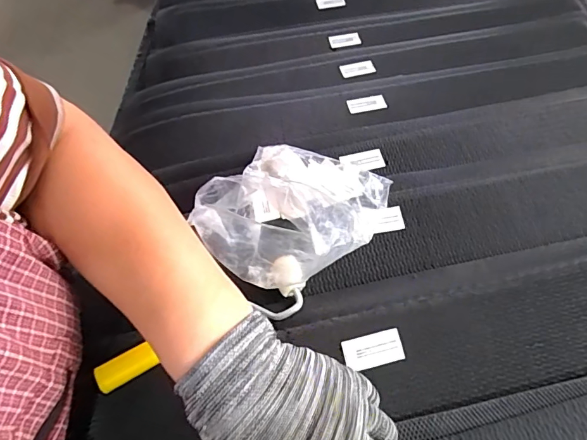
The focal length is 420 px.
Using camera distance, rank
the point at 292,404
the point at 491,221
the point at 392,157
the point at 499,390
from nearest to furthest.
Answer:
the point at 292,404, the point at 499,390, the point at 491,221, the point at 392,157

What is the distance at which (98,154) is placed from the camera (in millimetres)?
321

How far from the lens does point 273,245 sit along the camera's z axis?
0.388 metres

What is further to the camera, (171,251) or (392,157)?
(392,157)

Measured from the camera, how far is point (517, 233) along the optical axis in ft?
1.305

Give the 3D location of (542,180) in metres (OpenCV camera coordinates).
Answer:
(0.273, -0.043, 0.421)

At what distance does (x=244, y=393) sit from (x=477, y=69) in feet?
1.734

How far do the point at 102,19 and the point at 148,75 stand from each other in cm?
187.8

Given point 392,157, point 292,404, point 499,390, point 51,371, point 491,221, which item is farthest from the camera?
point 392,157

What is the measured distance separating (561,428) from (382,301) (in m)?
0.166

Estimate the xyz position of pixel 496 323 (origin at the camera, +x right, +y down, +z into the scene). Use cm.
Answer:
(18.1, 9.2, 35.7)

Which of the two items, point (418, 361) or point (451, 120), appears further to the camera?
point (451, 120)

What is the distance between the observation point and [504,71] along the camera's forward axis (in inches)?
21.39

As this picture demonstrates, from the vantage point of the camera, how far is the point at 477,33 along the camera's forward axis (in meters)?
0.604

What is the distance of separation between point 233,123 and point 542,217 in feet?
1.238

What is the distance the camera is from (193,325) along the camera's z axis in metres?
0.267

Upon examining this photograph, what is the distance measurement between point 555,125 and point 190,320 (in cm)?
45.5

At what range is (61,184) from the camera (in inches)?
11.69

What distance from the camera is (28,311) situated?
0.279 metres

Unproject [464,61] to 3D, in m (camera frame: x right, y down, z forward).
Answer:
(0.253, -0.234, 0.569)

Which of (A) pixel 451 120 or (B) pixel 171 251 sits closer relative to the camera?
(B) pixel 171 251

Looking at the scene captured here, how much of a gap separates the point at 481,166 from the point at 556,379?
0.742ft

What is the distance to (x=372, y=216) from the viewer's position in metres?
0.425
